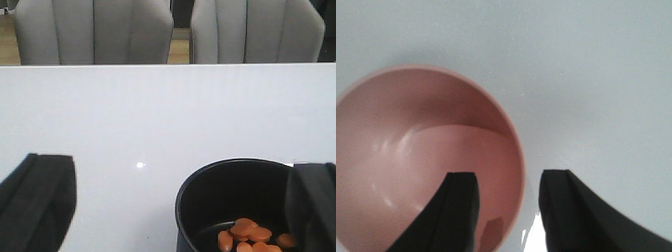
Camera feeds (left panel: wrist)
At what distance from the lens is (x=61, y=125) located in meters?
0.64

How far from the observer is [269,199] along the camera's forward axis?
440 mm

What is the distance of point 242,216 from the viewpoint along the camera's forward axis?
0.46m

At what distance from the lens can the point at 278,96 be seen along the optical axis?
0.79 m

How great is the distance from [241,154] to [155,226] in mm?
201

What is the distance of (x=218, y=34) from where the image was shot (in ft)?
4.27

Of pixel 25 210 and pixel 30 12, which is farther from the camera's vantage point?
pixel 30 12

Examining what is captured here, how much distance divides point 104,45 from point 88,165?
82.1cm

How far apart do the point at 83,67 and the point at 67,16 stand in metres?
0.46

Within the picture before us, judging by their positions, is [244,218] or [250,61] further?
[250,61]

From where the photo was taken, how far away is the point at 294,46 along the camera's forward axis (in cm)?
131.5

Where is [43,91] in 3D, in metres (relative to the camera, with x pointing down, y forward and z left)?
(-0.064, 0.735, 0.230)

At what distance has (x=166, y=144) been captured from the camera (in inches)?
23.93

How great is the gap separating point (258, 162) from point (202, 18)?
2.897ft

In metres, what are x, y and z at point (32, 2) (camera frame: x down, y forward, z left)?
(-0.362, 1.138, 0.395)

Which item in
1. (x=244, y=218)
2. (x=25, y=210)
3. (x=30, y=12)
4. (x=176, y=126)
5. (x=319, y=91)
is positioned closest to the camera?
(x=25, y=210)

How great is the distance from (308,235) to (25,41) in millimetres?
1180

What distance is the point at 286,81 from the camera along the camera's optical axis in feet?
2.81

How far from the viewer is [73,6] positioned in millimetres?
1227

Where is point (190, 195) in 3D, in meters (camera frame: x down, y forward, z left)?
(0.069, 0.399, -0.023)

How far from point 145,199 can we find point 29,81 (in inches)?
15.90

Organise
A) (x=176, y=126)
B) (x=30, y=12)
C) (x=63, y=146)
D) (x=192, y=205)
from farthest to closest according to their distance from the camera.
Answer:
(x=30, y=12)
(x=176, y=126)
(x=63, y=146)
(x=192, y=205)
